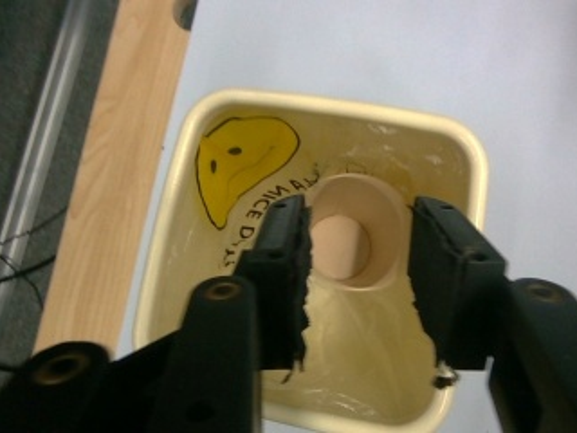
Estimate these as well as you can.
The actual distance between point (265, 159) and the yellow smiley sticker seen at (238, 166) is close to 1.8 cm.
Between the tub seen at (467, 157) and the round beige disc seen at (347, 239), the distance is 16.1 cm.
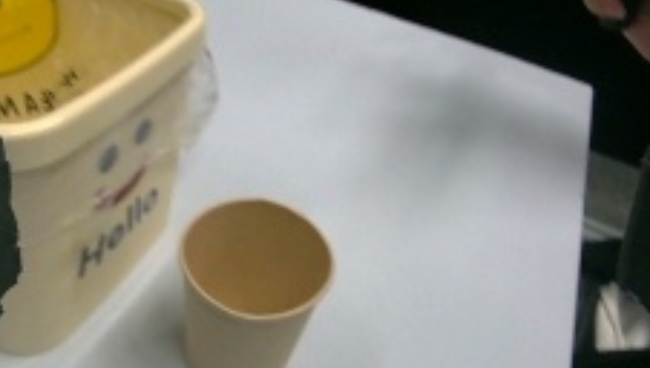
The actual distance between point (510, 222) and the cup seen at (254, 294) is close to 21.8 cm.
Between point (533, 346) and point (418, 340), the distance is 7.2 cm.
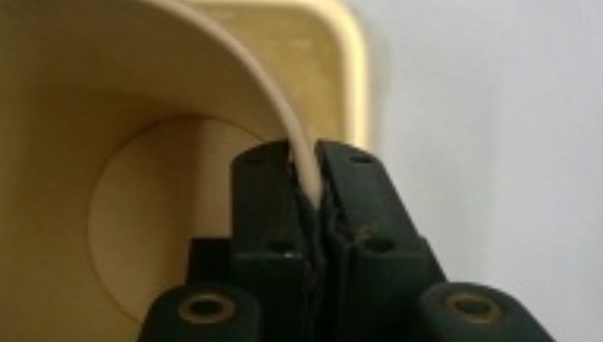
The actual distance between point (127, 208) and point (391, 64) is close to 22.1 cm.
Between point (105, 261) and point (39, 86), the distance is 6.6 cm.
